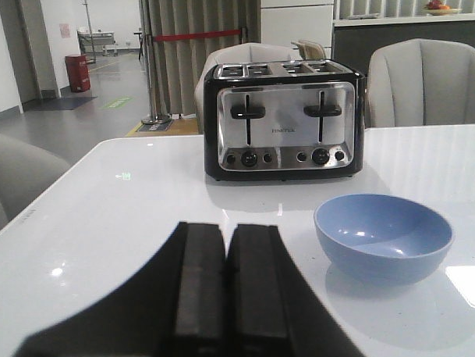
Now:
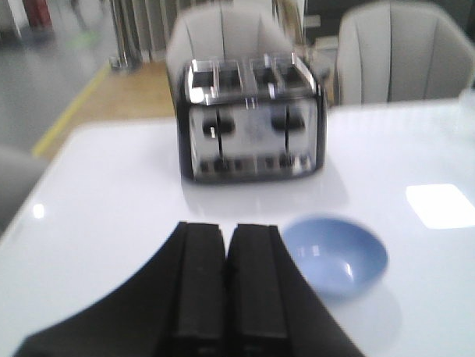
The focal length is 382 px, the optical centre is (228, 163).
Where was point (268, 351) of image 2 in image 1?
on the gripper
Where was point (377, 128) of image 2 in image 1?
[418, 140]
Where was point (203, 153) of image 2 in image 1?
[231, 142]
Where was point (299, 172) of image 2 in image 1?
[334, 168]
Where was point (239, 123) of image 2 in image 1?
[270, 109]
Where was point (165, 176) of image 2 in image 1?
[189, 175]
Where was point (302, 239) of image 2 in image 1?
[341, 220]
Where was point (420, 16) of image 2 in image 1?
[452, 51]
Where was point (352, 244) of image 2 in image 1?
[404, 226]
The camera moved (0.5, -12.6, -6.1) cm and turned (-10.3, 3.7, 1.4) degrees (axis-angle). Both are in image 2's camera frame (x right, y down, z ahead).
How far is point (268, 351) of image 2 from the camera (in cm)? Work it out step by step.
Match in image 1: it moves with the camera, so can't triangulate
Depth by eye: about 7.1 cm
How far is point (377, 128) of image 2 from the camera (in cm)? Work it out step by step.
Match in image 1: (418, 140)
Lens distortion: small
Corrected for the turn = (418, 140) rotated by (10.3, -3.7, -1.4) degrees = (391, 67)
Disparity in y = 67 - 128 = -61 px
Pixels from centre = 67 - 163 = -96 px
Depth = (focal length * move down - pixels from centre * move ahead) / disparity = (382 * (-12.6) - (-96) * (-6.1)) / (-61) = (-4813.2 - 585.6) / (-61) = -5398.8 / (-61) = 88.5 cm
